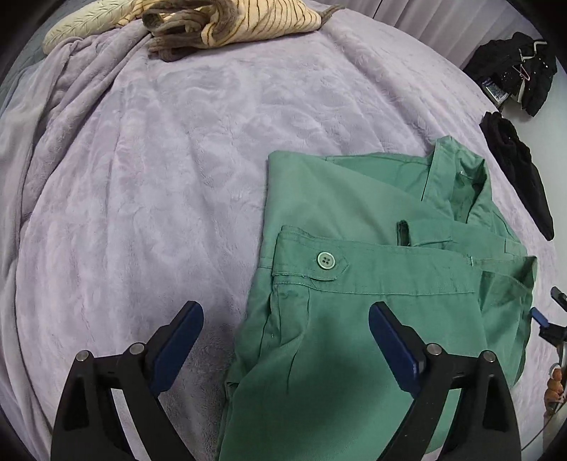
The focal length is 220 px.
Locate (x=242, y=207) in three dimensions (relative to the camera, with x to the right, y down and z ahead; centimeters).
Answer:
(-3.6, -2.9, 18.8)

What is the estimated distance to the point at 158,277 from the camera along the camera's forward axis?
0.156 meters

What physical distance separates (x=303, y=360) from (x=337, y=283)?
0.200 ft

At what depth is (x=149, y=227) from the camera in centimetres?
16.9

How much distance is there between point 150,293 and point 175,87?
27.9 centimetres

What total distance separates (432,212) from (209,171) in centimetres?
23.9

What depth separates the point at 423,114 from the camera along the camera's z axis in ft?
0.845

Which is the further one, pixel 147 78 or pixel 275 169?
pixel 147 78

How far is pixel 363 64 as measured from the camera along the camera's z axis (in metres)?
0.303

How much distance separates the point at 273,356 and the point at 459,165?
33.0 centimetres

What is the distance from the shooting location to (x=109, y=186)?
0.169 metres

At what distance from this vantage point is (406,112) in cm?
27.1

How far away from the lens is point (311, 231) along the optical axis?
0.175 metres

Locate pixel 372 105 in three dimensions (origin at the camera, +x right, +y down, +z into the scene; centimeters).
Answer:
(12.9, -19.6, 25.6)

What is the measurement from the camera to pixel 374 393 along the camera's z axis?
0.118 metres

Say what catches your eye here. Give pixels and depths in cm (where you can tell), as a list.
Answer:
- lilac plush blanket [159, 177]: 18.9 cm
- folded tan striped garment [226, 25]

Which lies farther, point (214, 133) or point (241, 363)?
point (214, 133)

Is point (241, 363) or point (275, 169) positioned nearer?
point (241, 363)
